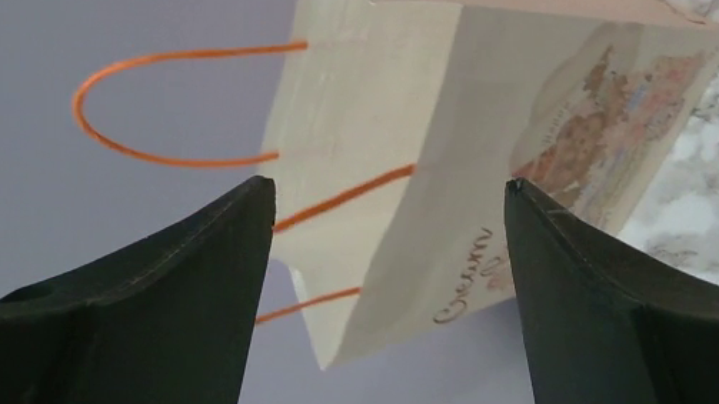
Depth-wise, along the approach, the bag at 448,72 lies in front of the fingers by 7.0 centimeters.
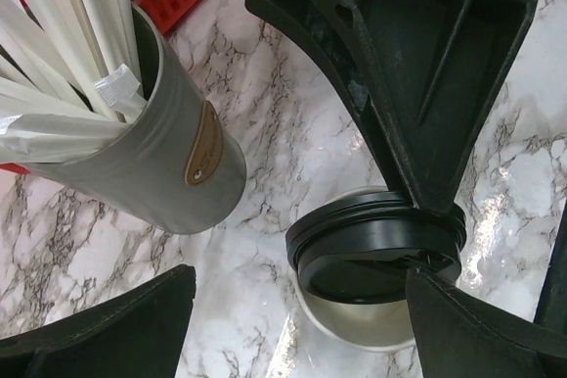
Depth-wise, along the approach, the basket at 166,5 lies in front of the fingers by 29.9 centimeters.
